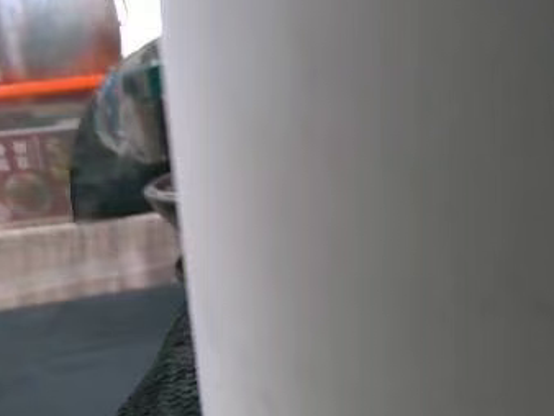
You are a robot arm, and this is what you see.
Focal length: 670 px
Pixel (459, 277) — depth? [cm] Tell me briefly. Its depth is about 5.0 cm.
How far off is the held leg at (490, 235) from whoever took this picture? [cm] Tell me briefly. That's 4.8 cm.
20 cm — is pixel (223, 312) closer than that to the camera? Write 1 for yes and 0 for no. 1
